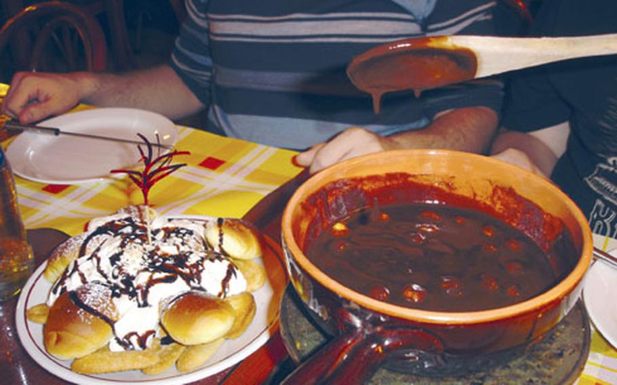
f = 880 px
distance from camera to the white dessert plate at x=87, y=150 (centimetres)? 106.9
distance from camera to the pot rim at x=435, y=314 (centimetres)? 55.0
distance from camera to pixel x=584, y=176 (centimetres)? 111.2
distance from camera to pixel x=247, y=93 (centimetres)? 126.8
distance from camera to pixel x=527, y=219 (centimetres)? 65.2
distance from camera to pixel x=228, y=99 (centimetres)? 129.9
